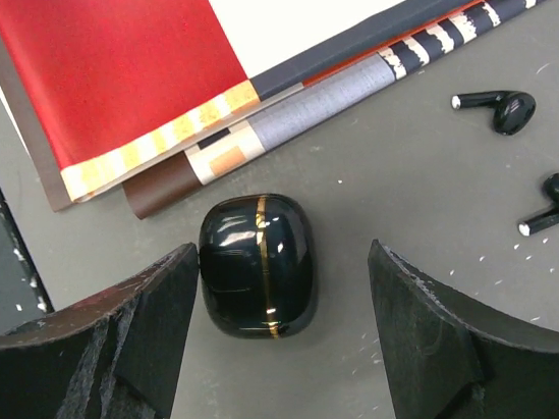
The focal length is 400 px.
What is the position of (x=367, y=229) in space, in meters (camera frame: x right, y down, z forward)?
(0.037, 0.008, 0.167)

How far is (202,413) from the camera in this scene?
16.6 cm

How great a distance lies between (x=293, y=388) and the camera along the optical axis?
16.5 cm

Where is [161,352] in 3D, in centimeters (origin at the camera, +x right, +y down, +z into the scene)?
(-3.1, 3.8, 10.8)

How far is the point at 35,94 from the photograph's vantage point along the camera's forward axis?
0.162 metres

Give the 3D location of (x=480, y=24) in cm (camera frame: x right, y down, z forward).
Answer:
(8.6, -7.9, 16.4)

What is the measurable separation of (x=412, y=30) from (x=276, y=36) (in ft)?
0.185

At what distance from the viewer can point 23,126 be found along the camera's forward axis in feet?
0.557

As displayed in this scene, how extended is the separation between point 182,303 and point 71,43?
119 millimetres

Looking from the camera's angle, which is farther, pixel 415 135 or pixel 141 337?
pixel 415 135

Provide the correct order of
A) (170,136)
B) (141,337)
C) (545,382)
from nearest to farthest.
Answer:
(545,382) → (141,337) → (170,136)

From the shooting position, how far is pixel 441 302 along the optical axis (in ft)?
0.299

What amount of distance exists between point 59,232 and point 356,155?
5.09 inches

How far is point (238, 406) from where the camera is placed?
0.166 m

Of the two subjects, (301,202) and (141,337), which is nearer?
(141,337)

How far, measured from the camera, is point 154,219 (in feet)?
0.553

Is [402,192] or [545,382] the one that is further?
[402,192]

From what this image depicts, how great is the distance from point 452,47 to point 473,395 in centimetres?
14.6

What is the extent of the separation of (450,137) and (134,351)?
0.474ft

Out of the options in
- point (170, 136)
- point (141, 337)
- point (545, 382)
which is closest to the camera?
point (545, 382)

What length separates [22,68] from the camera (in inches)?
6.42

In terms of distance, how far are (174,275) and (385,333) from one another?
6.8 centimetres

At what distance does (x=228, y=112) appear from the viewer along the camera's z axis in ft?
0.509
